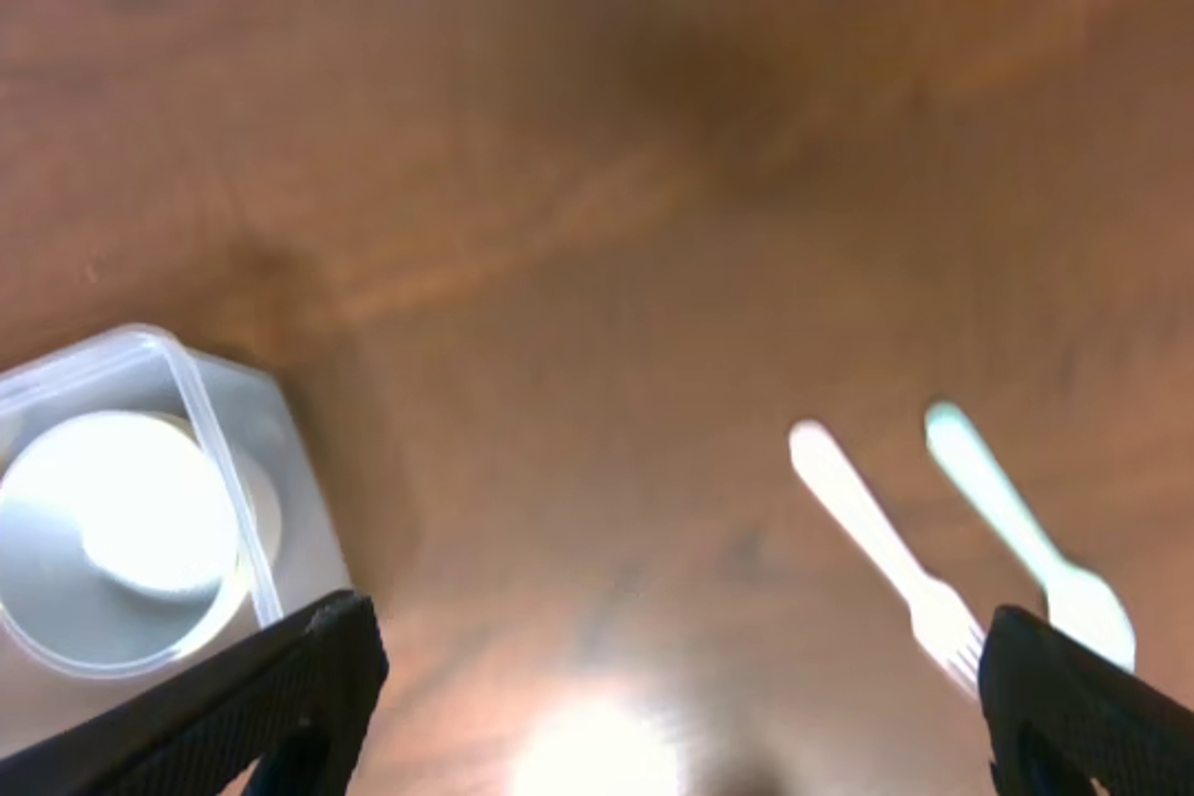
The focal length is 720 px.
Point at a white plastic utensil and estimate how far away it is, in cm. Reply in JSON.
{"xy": [1086, 609], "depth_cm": 37.8}
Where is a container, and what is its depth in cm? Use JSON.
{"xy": [129, 372], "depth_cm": 32.9}
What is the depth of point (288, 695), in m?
0.075
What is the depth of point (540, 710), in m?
0.386
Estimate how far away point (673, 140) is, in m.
0.411
